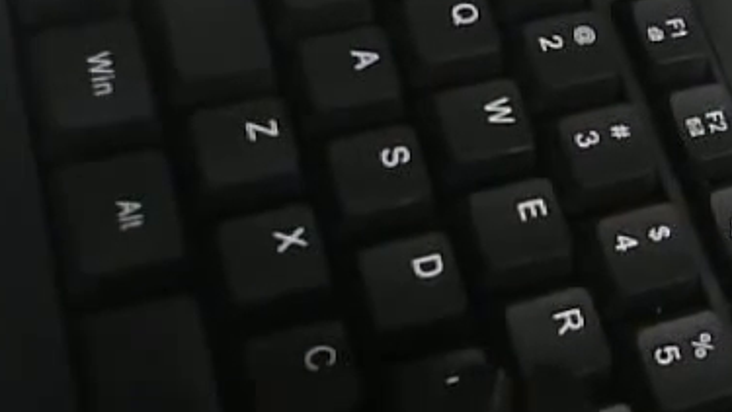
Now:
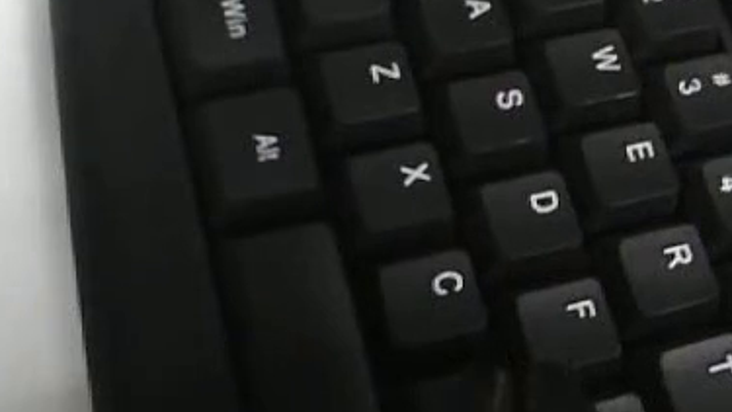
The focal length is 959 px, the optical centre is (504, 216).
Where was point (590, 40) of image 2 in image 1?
[483, 91]
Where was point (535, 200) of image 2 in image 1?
[418, 264]
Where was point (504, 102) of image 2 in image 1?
[389, 160]
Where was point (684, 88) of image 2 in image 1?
[581, 141]
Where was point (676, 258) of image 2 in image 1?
[566, 324]
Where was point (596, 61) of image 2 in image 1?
[488, 114]
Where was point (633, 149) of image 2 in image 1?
[525, 207]
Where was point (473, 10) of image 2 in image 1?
[359, 62]
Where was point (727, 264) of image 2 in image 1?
[620, 328]
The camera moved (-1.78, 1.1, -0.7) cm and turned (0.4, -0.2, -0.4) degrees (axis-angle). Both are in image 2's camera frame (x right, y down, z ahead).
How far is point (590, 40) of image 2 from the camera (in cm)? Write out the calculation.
In image 1: (483, 91)
Lens distortion: small
With the camera's turn undone = (483, 91) rotated by (-0.4, 0.2, 0.4) degrees = (487, 98)
Disparity in x = 487 − 590 = -103 px
Pixels from centre = 487 − 504 = -17 px
Depth = (focal length × move right − pixels from centre × move ahead) / disparity = (959 × (-1.78) − (-17) × (-0.7)) / (-103) = (-1707.02 − 11.9) / (-103) = -1718.92 / (-103) = 16.7 cm
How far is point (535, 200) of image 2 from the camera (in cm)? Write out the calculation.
In image 1: (418, 264)
Lens distortion: small
With the camera's turn undone = (418, 264) rotated by (-0.4, 0.2, 0.4) degrees = (421, 270)
Disparity in x = 421 − 535 = -114 px
Pixels from centre = 421 − 504 = -83 px
Depth = (focal length × move right − pixels from centre × move ahead) / disparity = (959 × (-1.78) − (-83) × (-0.7)) / (-114) = (-1707.02 − 58.1) / (-114) = -1765.12 / (-114) = 15.5 cm
